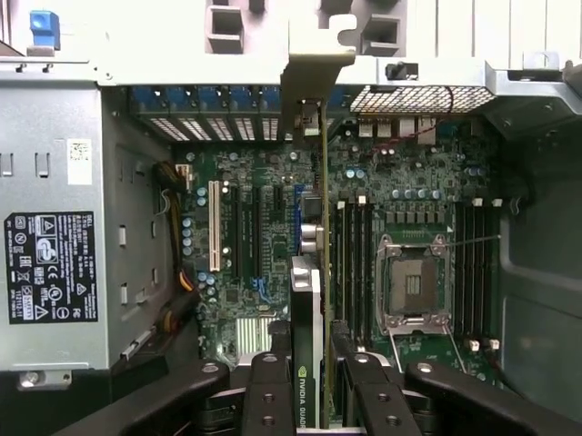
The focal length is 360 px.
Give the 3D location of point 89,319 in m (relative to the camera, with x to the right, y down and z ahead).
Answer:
(-0.117, 0.056, 0.207)

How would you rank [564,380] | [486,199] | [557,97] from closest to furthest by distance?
[557,97]
[564,380]
[486,199]

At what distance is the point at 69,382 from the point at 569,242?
0.372 metres

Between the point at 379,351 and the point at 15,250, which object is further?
the point at 379,351

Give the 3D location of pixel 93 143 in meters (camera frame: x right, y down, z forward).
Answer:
(-0.113, -0.046, 0.203)

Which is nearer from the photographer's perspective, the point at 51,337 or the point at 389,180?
the point at 51,337

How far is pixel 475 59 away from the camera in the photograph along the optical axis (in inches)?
8.22

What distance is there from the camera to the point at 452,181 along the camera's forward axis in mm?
362

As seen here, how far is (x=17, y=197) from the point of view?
202 millimetres

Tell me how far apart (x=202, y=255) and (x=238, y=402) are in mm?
265

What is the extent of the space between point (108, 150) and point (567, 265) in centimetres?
35.1

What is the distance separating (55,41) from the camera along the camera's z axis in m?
0.207

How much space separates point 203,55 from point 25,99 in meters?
0.104

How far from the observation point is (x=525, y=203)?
0.337 m

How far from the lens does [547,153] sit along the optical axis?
303 millimetres

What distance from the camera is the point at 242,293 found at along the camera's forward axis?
35.5cm

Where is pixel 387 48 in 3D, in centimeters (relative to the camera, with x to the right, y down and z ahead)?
(9.2, -16.3, 33.3)

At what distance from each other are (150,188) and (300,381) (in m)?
0.214

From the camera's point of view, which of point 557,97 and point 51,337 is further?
point 557,97

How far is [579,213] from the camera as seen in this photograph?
0.901 ft

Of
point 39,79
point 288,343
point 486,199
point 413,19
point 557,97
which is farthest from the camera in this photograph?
point 413,19

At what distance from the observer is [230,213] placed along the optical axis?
13.82 inches

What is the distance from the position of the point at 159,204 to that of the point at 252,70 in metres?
0.155
